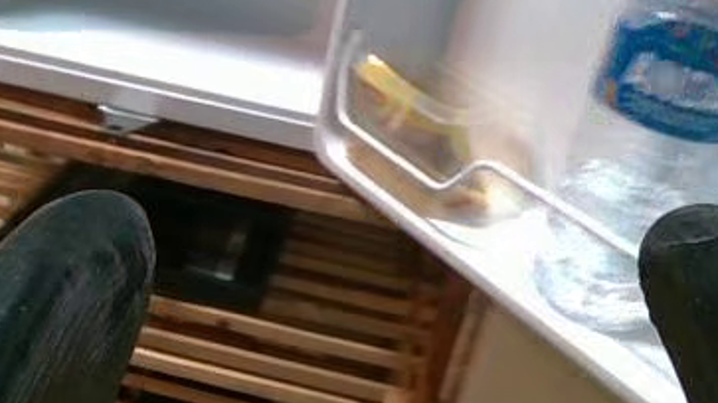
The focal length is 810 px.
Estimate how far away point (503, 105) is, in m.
0.430
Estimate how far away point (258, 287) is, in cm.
72.0
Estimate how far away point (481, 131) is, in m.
0.422
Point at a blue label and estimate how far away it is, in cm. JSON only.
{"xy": [679, 78], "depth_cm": 29.3}
